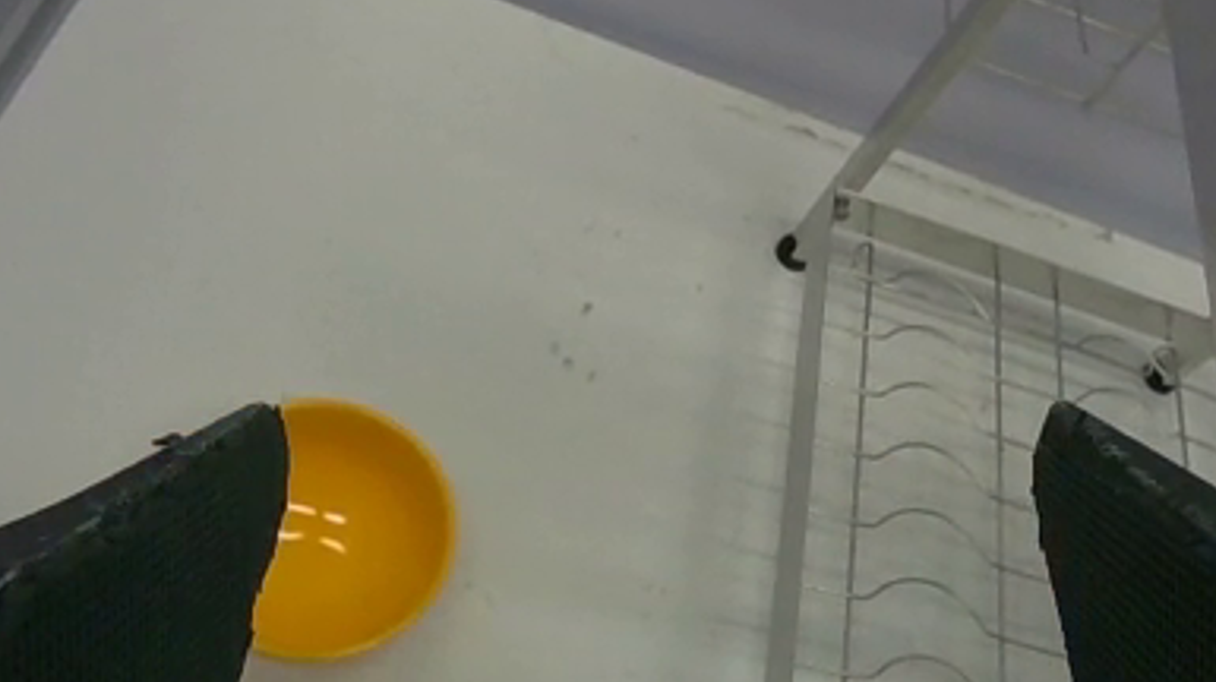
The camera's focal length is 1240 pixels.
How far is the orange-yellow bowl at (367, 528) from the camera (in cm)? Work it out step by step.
Physical span: about 10.0 cm
Edges: (343, 654), (377, 413)
Apparent span = sqrt((377 - 343)^2 + (654 - 413)^2) = 243 px
Depth = focal length * physical span / apparent span = 1240 * 10.0 / 243 = 51.0 cm
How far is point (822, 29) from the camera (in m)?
0.772
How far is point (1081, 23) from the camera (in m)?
0.704
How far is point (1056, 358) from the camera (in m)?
0.715
